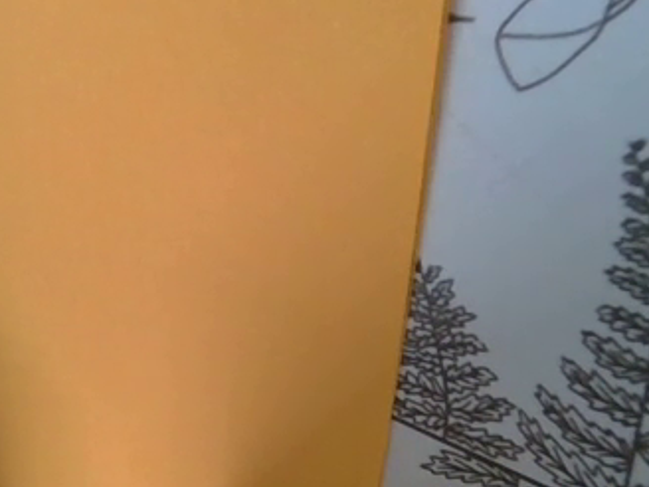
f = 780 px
From where the picture was taken, the spot at pixel x=416, y=383 is about 7.0 cm away.
The spot at pixel x=505, y=412 has a depth from the camera of 6.6 cm.
The spot at pixel x=551, y=460 has a depth from the camera of 6.5 cm.
From the lens, the spot at pixel x=444, y=187 is about 6.5 cm away.
The camera is separated from the spot at pixel x=566, y=390 by 6.3 cm.
